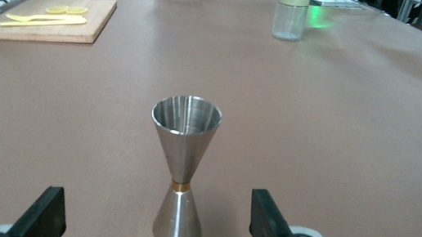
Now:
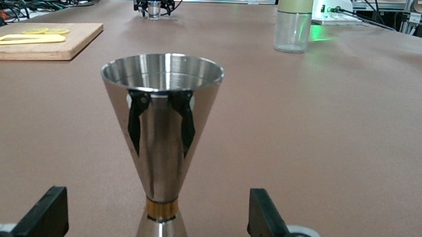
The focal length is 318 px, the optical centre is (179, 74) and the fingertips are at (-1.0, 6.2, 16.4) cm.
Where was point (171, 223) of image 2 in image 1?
[188, 195]
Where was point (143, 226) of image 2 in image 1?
[169, 195]
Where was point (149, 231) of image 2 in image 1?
[172, 198]
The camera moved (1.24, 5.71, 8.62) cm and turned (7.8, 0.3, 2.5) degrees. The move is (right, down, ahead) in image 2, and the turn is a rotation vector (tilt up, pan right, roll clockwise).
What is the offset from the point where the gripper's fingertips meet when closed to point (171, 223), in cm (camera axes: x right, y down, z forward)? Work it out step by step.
Same point in image 1: (188, 195)
Lens distortion: small
Without the rotation = (188, 195) rotated by (-7.8, -0.3, -2.5) degrees = (193, 247)
Shift in y = 247 - 223 = 24 px
Pixels from centre = 247 - 74 = 173 px
Depth = (focal length * move down - pixels from centre * move ahead) / shift = (318 * 5.71 - 173 * 8.62) / 24 = (1815.78 - 1491.26) / 24 = 324.52 / 24 = 13.5 cm
Right of the camera = (x - centre x) * depth / focal length = (171 - 179) * 13.5 / 318 = -0.3 cm
Down from the camera = (y - centre y) * depth / focal length = (223 - 74) * 13.5 / 318 = 6.3 cm
Offset = (right, down, depth) - fingertips = (-0.3, 6.3, 13.5) - (-1.0, 6.2, 16.4) = (0.7, 0.1, -2.9) cm
Is that point where the fingertips would close? maybe
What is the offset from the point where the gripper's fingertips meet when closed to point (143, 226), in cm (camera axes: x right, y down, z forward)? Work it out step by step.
Same point in image 1: (169, 195)
Lens distortion: small
Without the rotation = (169, 195) rotated by (-7.8, -0.3, -2.5) degrees = (173, 248)
Shift in x = 173 - 143 = 30 px
Pixels from centre = 173 - 179 = -6 px
Depth = (focal length * move right - pixels from centre * move ahead) / shift = (318 * 1.24 - (-6) * 8.62) / 30 = (394.32 - (-51.72)) / 30 = 446.04 / 30 = 14.9 cm
Right of the camera = (x - centre x) * depth / focal length = (143 - 179) * 14.9 / 318 = -1.7 cm
Down from the camera = (y - centre y) * depth / focal length = (226 - 74) * 14.9 / 318 = 7.1 cm
Offset = (right, down, depth) - fingertips = (-1.7, 7.1, 14.9) - (-1.0, 6.2, 16.4) = (-0.7, 0.9, -1.5) cm
Is that point where the fingertips would close? yes
